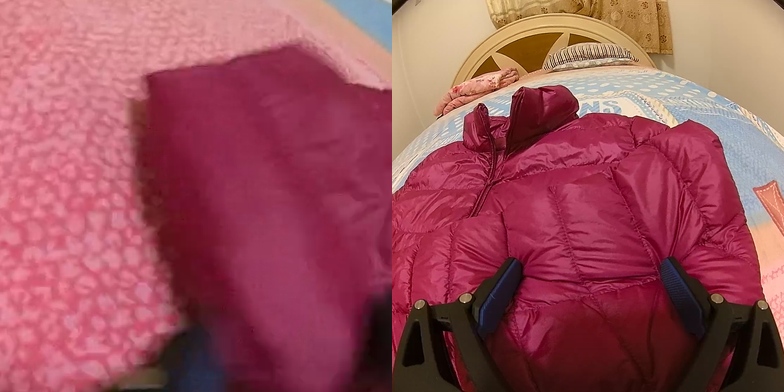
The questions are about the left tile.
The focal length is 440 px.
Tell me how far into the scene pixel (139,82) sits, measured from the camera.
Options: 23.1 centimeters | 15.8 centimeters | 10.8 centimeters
15.8 centimeters
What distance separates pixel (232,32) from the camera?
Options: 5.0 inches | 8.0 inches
8.0 inches
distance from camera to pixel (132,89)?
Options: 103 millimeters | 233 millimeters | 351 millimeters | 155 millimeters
155 millimeters
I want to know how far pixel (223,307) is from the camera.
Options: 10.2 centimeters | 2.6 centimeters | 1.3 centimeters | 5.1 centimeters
10.2 centimeters
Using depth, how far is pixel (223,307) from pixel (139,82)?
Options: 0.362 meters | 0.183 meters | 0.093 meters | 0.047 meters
0.093 meters
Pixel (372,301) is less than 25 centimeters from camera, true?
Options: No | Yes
Yes
